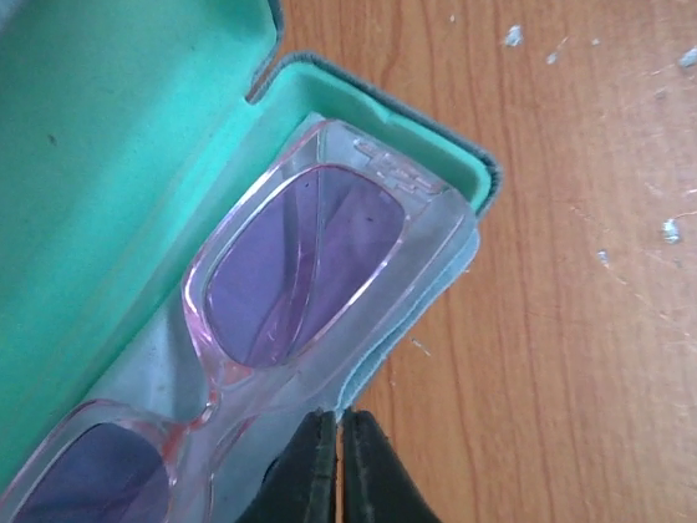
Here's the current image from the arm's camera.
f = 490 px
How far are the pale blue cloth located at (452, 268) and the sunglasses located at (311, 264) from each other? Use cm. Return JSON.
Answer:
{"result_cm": 3.5}
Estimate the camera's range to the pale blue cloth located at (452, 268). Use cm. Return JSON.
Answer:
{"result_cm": 10.7}
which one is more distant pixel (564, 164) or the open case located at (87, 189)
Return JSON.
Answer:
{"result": "pixel (564, 164)"}
